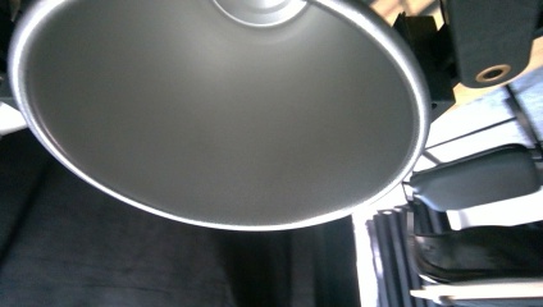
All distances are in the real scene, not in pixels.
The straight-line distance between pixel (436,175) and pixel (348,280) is 2 ft.
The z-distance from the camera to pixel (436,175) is 3 ft.
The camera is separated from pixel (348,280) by 4 ft.
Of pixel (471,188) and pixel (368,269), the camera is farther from pixel (368,269).
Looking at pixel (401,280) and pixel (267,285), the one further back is pixel (401,280).
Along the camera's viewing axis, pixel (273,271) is 4 ft out.
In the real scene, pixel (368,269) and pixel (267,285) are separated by 4 ft, point to point.
